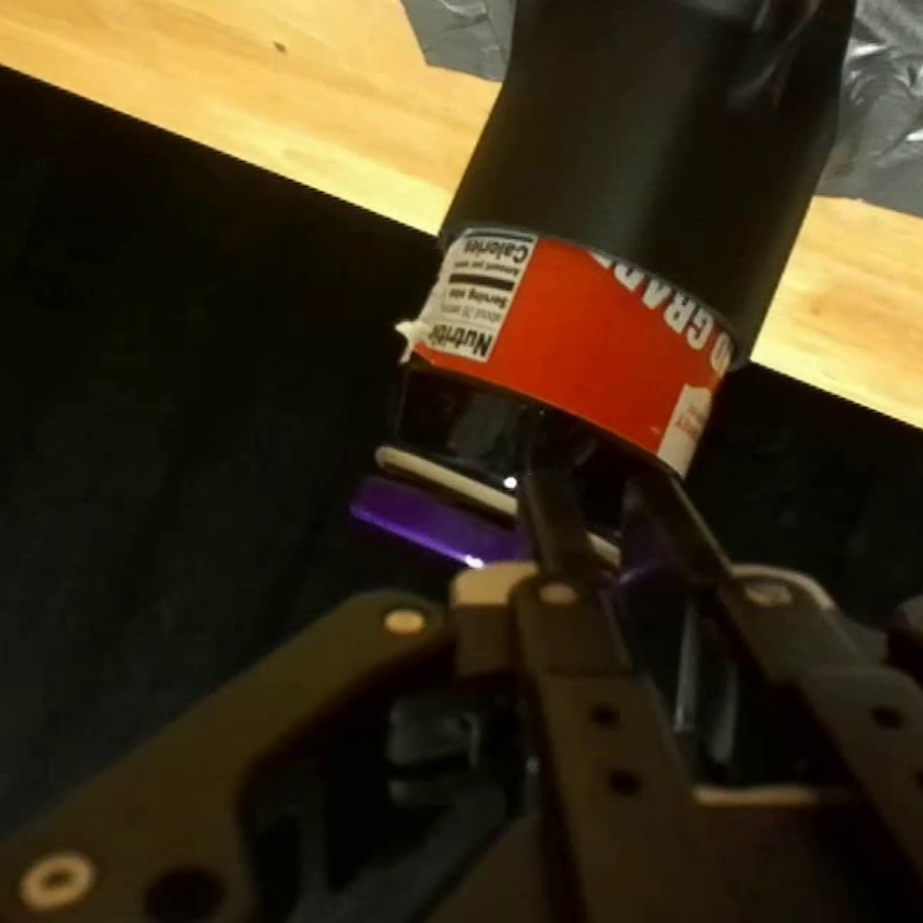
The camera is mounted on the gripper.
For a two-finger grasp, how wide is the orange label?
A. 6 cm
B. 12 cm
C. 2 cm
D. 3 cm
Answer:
D
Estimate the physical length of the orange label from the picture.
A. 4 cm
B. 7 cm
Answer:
B
